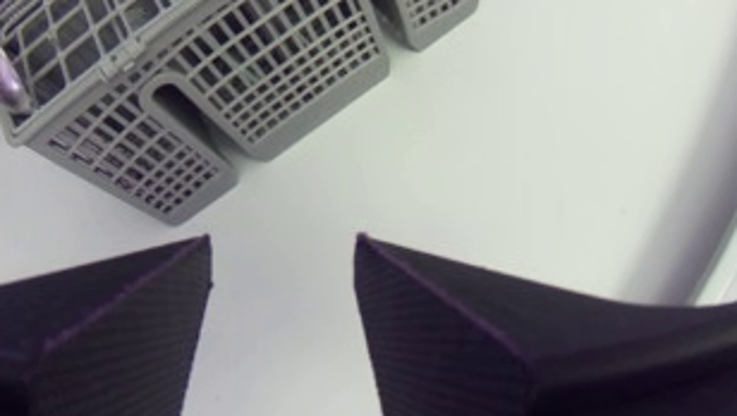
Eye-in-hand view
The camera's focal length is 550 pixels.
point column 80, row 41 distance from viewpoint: 18 centimeters
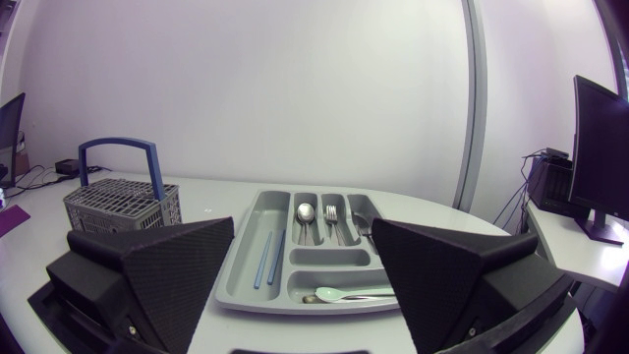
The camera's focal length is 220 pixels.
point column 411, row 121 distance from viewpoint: 77 centimeters
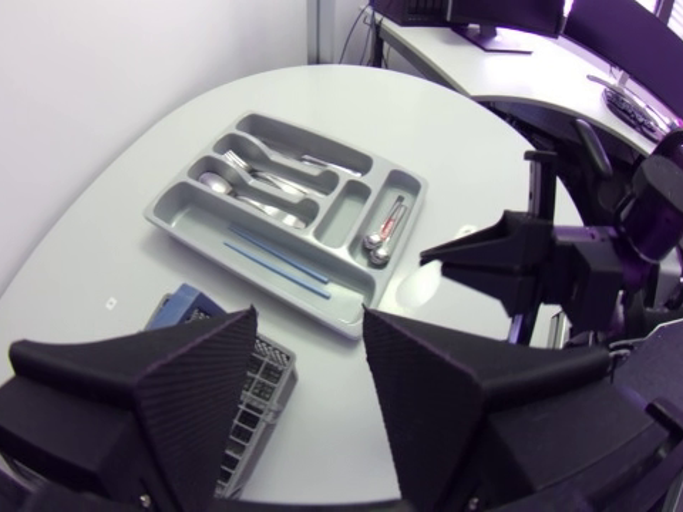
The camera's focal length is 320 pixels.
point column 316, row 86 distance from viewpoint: 70 centimeters
